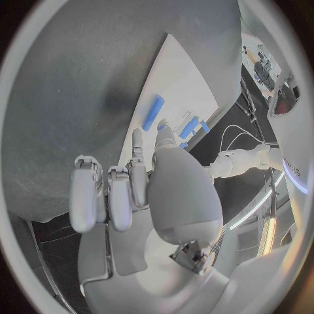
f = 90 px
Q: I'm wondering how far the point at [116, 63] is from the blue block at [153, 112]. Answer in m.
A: 0.071 m.
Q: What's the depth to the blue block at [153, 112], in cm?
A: 12.0 cm.
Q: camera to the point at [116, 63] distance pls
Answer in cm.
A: 6.1 cm.
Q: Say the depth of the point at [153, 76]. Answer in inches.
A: 3.6 in.
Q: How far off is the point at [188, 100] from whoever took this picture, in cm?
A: 16.5 cm.
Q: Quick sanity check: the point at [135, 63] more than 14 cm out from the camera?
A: Nope.
